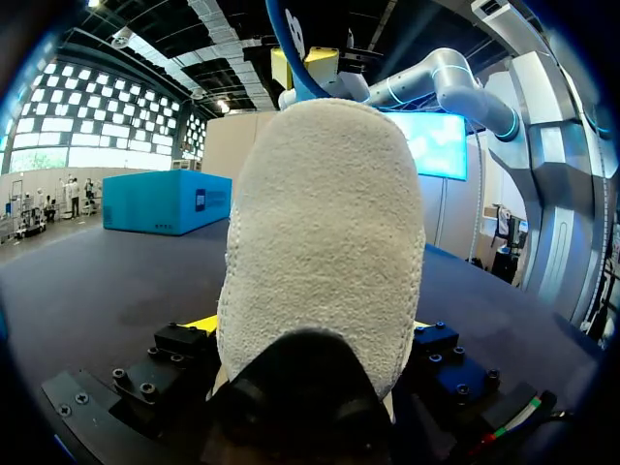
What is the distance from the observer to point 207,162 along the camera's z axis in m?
2.41

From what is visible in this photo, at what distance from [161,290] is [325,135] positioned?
20.8 cm

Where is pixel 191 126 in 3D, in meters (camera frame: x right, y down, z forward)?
(-3.742, -3.543, 5.083)

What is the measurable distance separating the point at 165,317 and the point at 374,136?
0.18 meters

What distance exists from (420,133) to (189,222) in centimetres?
200.4

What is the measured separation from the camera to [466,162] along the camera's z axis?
134.0 centimetres

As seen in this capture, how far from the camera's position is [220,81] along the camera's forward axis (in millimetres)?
4138

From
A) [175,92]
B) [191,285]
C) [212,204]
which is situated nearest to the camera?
[191,285]

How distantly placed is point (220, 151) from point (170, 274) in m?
2.64

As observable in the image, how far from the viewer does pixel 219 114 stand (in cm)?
547.6

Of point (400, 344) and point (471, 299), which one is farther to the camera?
point (471, 299)

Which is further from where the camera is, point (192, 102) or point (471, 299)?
point (192, 102)

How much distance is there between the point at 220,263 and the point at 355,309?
258 mm

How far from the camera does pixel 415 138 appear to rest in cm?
160.0

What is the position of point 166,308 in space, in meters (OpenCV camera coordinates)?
(-0.124, 0.062, 0.139)

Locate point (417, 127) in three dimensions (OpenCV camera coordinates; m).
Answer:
(1.048, -1.056, 1.566)

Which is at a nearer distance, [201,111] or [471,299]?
[471,299]

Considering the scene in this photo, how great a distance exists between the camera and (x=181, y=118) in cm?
477.1

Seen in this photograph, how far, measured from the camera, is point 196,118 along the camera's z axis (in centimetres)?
516.0

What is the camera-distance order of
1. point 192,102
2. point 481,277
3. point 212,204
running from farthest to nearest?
1. point 192,102
2. point 212,204
3. point 481,277

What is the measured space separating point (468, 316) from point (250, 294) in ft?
0.74

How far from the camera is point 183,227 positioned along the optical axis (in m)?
0.39

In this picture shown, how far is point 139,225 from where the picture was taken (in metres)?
0.36
